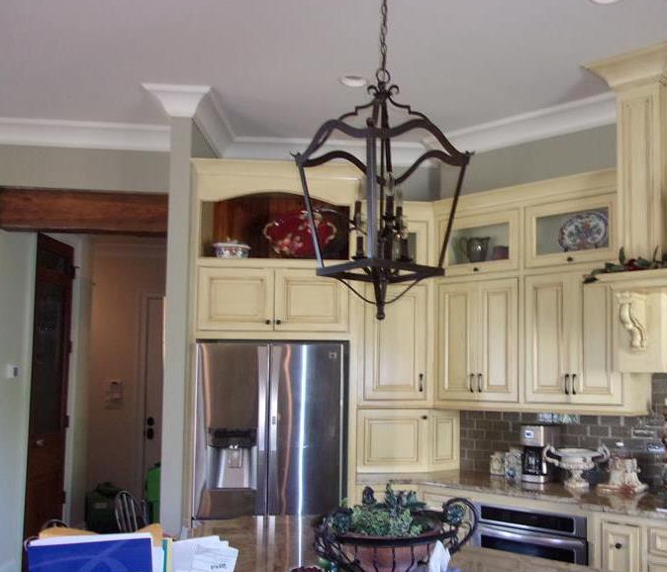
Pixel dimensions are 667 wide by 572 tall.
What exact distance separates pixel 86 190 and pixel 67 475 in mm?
2556

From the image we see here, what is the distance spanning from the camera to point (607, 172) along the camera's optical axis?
364cm

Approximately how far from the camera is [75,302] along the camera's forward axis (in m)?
5.94

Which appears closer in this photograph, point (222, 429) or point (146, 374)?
point (222, 429)

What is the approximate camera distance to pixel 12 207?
4.49 meters

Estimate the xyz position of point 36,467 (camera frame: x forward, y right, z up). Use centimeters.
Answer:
(522, -210, -128)

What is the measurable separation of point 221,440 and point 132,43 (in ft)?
6.51

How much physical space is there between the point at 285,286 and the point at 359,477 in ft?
3.68

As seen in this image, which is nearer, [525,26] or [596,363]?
[525,26]

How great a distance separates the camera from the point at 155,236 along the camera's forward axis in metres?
4.70

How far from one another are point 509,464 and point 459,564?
199cm

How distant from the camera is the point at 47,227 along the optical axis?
4524 mm

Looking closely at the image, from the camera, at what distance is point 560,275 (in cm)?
381

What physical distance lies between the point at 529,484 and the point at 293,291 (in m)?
1.61

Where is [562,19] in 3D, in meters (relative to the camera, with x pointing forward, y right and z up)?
(2.96, 0.91, 1.06)

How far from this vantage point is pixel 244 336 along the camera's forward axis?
13.2ft

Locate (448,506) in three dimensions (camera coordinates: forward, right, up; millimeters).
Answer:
(1976, 306, -585)

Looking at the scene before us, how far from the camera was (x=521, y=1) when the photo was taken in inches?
110

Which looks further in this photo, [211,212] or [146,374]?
[146,374]

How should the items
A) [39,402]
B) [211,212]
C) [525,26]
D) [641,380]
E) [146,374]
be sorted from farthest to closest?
[146,374] > [39,402] > [211,212] > [641,380] > [525,26]

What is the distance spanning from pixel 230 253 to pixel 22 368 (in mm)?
1857

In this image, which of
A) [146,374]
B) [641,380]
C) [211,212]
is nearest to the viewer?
[641,380]

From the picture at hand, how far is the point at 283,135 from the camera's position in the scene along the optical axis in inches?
178
